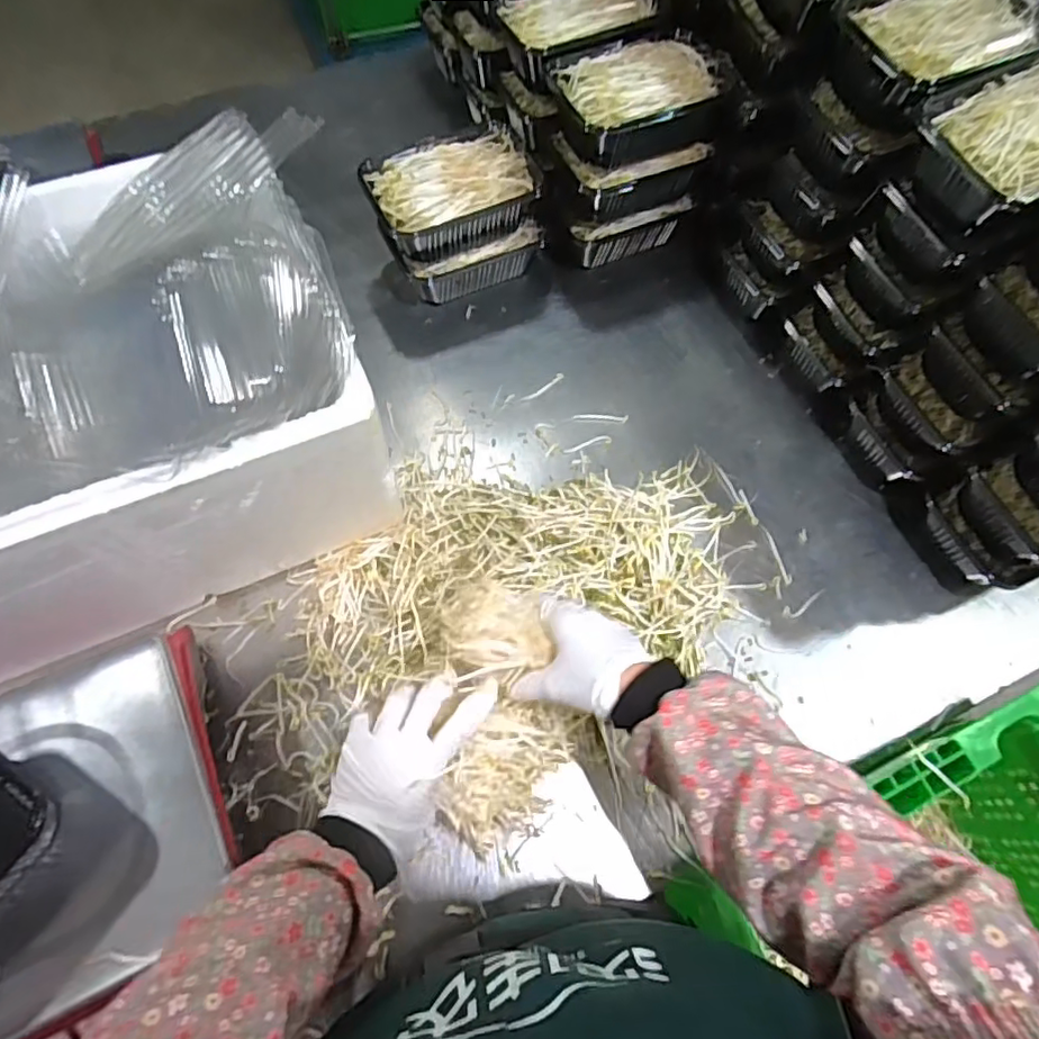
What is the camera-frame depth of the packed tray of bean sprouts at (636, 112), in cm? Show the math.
Opposite edges: (561, 125), (719, 80)
True size across the line of sight ≈ 17.6 cm
Size in pixels = √((719 - 561)² + (125 - 80)²) = 164 px
Focal length ≈ 660 px
Distance from the camera = focal length × true size / size in pixels = 660 × 17.6 / 164 = 70.8 cm
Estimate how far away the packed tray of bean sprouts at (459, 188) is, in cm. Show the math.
Opposite edges: (377, 212), (528, 160)
True size across the line of sight ≈ 17.6 cm
Size in pixels = √((528 - 377)² + (212 - 160)²) = 160 px
Distance from the camera = focal length × true size / size in pixels = 660 × 17.6 / 160 = 72.6 cm
